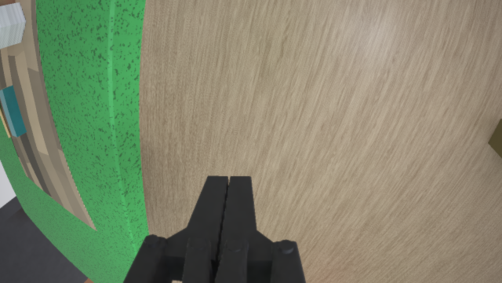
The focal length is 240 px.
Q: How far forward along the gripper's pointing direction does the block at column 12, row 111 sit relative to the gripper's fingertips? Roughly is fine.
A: 10 centimetres
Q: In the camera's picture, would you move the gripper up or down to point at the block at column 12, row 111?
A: up
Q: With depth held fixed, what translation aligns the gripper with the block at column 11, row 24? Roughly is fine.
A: left by 20 centimetres and up by 11 centimetres
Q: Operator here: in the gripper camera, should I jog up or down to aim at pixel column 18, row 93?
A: up
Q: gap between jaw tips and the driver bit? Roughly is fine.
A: 43 centimetres
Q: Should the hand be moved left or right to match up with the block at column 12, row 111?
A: left
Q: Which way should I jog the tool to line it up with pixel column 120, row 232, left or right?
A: left
